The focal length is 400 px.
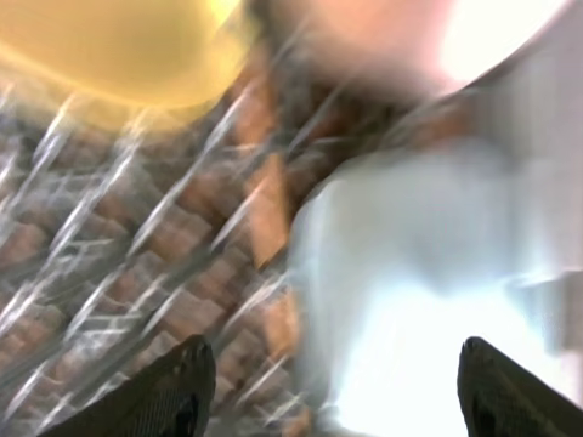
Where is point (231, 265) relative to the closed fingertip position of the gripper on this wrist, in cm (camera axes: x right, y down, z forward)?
(-4.5, -0.5, 15.4)

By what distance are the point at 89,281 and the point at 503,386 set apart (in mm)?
257

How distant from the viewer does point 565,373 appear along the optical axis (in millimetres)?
232

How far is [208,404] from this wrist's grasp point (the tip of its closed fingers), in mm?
30

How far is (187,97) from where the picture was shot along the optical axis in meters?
0.163

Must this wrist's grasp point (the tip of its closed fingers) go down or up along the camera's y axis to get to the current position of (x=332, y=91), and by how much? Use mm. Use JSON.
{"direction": "up", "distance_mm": 104}

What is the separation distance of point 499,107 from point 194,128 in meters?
0.174

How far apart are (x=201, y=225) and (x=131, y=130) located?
68mm

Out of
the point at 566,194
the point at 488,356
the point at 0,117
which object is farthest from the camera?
the point at 0,117

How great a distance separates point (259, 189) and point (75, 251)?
0.126m

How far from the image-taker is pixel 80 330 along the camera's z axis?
27.2 cm

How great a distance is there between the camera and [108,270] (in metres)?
0.261

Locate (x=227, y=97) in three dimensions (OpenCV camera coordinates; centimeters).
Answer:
(-3.5, -6.8, 22.6)

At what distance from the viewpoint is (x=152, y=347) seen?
265mm

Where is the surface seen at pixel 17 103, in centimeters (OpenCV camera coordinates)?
(-16.0, -6.8, 24.8)

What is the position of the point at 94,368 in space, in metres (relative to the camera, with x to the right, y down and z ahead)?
(-0.130, 0.100, 0.275)

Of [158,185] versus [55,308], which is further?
[55,308]

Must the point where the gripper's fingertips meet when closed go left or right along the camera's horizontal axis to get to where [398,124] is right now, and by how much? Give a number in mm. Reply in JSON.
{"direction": "right", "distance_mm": 52}

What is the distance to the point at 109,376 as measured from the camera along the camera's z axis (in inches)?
10.78

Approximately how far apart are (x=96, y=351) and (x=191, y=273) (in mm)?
87

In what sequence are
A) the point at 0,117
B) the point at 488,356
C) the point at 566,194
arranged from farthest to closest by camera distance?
the point at 0,117 → the point at 566,194 → the point at 488,356

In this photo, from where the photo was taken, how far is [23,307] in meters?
0.276

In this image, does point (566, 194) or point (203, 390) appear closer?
point (203, 390)

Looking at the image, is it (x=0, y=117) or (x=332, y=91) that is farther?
(x=0, y=117)

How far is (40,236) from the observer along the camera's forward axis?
263 millimetres

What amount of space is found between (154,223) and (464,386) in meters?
0.208

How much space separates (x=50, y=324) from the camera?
10.82 inches
